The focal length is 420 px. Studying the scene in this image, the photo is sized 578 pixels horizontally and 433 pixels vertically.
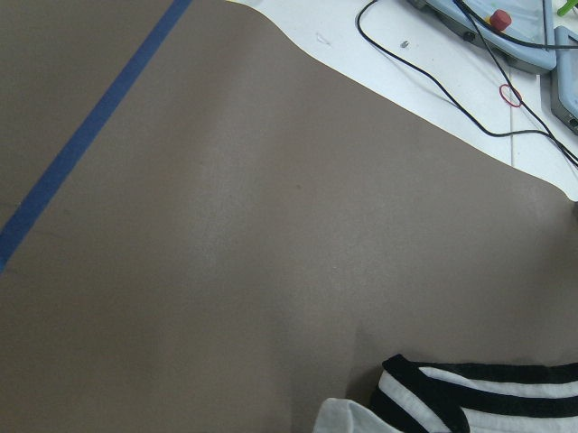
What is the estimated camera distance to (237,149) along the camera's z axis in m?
0.262

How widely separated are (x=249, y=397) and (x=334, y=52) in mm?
428

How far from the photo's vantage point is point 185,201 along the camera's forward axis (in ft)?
0.766

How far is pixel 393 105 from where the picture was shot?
1.109 ft

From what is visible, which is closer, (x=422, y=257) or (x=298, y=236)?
(x=298, y=236)

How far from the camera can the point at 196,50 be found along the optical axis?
283mm

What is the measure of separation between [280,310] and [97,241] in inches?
3.93

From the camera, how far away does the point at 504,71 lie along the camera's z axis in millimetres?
624

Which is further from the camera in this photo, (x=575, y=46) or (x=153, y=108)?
(x=575, y=46)

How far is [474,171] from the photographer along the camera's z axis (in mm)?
342

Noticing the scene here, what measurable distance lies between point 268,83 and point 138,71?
0.087 metres

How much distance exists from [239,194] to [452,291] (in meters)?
0.155

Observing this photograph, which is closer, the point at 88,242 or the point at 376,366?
the point at 88,242

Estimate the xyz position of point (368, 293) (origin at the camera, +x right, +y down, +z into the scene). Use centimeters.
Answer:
(4.8, 4.5, 25.4)

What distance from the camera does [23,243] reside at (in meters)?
0.194

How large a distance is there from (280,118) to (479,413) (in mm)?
221

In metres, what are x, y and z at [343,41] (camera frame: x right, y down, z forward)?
(0.068, -0.222, 0.526)

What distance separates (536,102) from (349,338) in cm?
58.5

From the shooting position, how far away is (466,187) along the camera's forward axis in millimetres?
330

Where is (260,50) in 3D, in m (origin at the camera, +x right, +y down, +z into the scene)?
(-0.021, -0.123, 0.306)

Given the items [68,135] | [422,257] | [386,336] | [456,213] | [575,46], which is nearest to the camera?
[68,135]

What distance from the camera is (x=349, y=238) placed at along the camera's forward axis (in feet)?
0.872

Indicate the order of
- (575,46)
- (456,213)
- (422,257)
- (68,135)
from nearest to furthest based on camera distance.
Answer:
(68,135) < (422,257) < (456,213) < (575,46)
